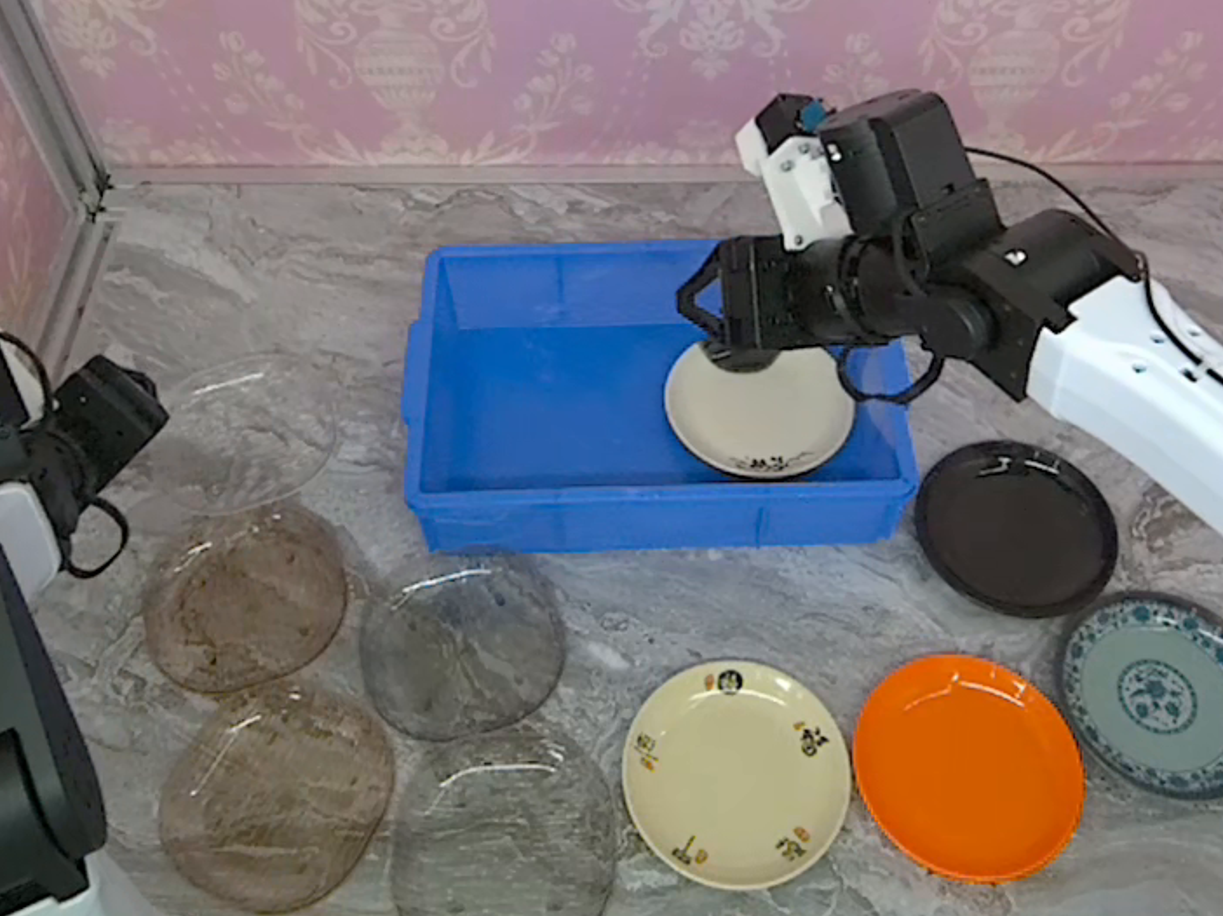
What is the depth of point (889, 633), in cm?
94.4
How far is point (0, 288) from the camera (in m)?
1.147
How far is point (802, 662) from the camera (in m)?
0.927
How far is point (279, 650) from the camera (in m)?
0.939
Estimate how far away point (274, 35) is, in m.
1.158
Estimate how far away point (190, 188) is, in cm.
125.0
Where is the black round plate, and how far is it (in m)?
(1018, 530), 0.964 m
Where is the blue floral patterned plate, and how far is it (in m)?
(1166, 693), 0.910 m
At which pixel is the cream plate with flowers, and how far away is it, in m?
(736, 775), 0.873 m
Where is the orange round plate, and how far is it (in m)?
(969, 772), 0.865 m
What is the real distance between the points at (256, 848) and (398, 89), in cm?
65.7
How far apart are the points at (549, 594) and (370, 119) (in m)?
0.508
